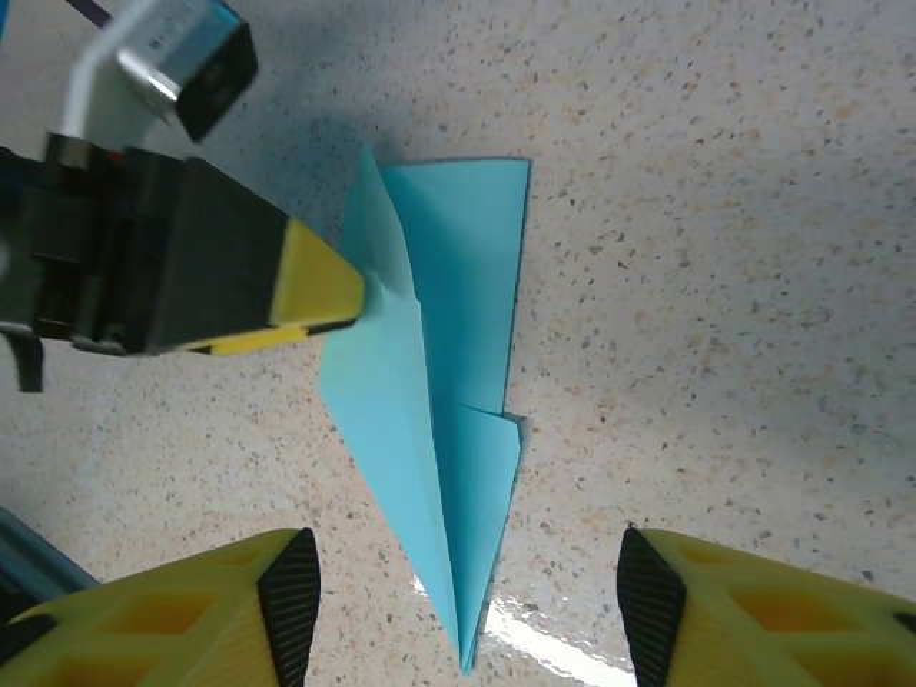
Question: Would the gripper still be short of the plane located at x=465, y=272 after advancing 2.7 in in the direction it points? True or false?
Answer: true

